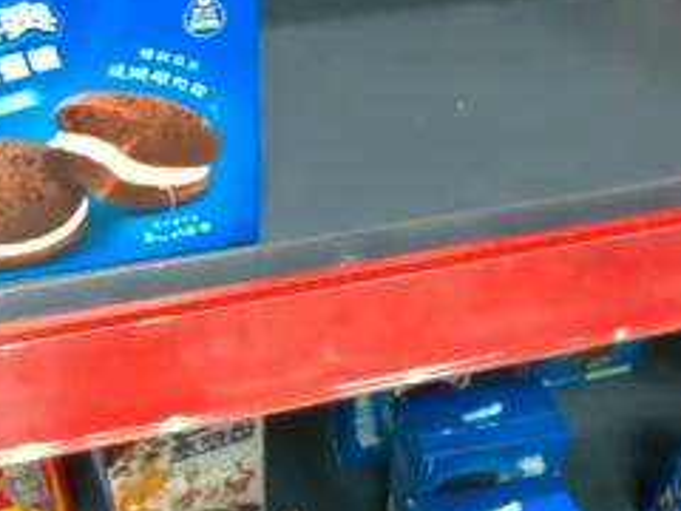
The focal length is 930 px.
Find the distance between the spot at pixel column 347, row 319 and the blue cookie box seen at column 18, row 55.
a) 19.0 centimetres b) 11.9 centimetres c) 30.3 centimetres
b) 11.9 centimetres
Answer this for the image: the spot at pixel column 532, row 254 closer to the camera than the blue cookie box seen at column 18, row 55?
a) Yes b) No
b) No
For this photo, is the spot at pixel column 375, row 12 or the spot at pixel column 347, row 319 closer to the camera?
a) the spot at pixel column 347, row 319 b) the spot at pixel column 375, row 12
a) the spot at pixel column 347, row 319
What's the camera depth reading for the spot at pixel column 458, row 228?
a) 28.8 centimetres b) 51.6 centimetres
a) 28.8 centimetres
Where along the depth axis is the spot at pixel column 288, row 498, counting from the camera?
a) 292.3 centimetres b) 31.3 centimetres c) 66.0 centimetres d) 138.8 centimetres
c) 66.0 centimetres
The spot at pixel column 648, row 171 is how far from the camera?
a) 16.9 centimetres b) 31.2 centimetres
b) 31.2 centimetres
